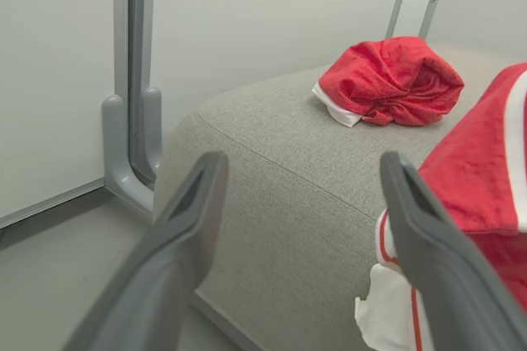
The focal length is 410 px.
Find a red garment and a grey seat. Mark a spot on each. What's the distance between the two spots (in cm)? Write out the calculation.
Red garment: pixel (389, 82), depth: about 47.5 cm
Grey seat: pixel (304, 204), depth: about 40.1 cm
Gap in the image plane: about 16.2 cm
Depth gap = 47.5 - 40.1 = 7.4 cm
Distance = sqrt(gap in the image plane^2 + depth gap^2) = sqrt(16.2^2 + 7.4^2) = 17.8 cm
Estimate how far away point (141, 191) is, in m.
0.75
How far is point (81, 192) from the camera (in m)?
0.73
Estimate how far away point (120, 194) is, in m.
0.75
